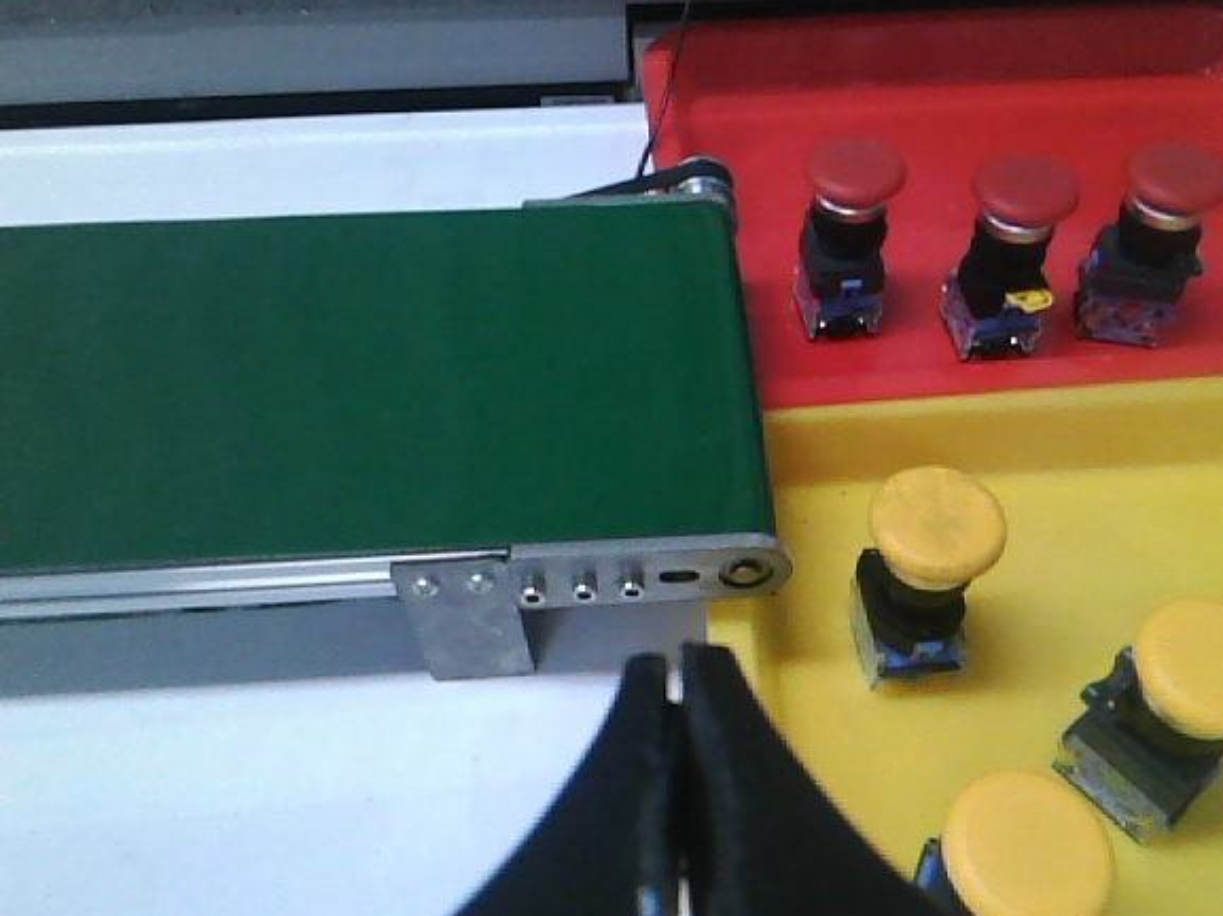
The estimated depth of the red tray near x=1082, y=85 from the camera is 55.5 centimeters.
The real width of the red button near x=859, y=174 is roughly 3.6 centimeters.
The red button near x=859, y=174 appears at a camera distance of 38.8 centimeters.
